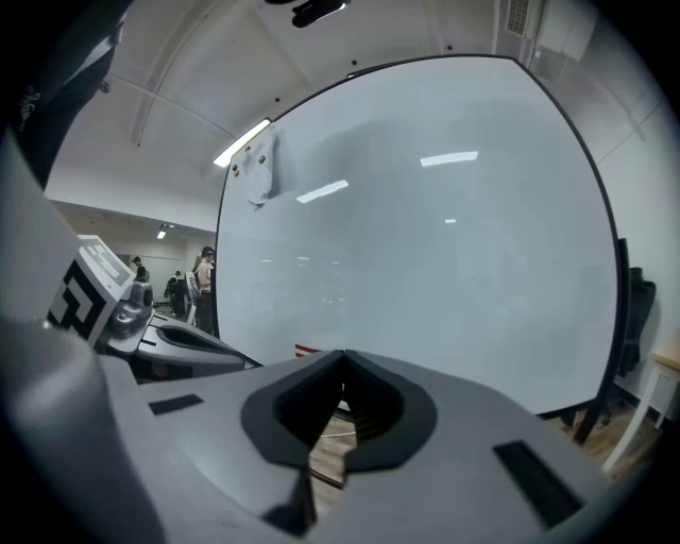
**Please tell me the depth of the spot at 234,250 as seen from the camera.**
Approximately 51.8 centimeters.

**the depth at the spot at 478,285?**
Looks like 19.3 centimeters.

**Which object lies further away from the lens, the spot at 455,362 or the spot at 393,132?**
That would be the spot at 393,132.

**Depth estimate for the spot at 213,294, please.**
60.5 centimeters, roughly.

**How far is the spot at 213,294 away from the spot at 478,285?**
Around 89.2 centimeters.

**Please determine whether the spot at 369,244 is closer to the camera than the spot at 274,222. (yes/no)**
Yes

